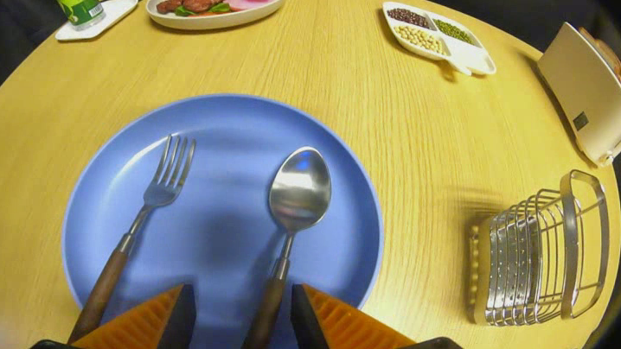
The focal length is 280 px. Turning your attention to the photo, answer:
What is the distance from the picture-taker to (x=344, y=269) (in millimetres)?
162

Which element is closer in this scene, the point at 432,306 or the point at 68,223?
the point at 68,223

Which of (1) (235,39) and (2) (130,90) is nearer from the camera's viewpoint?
(2) (130,90)

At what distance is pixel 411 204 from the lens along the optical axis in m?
0.202

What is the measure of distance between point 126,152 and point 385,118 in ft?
0.699

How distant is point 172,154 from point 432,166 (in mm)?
205

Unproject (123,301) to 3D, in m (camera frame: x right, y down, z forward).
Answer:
(-0.115, 0.095, 0.135)

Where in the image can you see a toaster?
(588, 93)

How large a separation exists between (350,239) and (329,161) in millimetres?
62

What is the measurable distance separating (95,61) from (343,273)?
14.74 inches

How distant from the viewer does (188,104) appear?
0.191 metres

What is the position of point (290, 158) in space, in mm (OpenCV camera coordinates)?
(-14, -13, 195)

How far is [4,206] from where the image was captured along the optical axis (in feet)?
0.487

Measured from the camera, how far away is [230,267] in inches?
6.35

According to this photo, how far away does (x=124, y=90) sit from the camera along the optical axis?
22.8cm

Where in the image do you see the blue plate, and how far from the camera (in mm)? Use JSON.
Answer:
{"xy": [223, 119], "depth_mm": 204}

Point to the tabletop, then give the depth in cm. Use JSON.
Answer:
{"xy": [344, 67], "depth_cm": 26.8}

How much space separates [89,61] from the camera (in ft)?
0.820

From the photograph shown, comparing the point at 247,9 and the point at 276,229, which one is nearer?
the point at 276,229

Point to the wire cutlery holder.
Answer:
(539, 253)

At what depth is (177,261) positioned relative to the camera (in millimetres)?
157
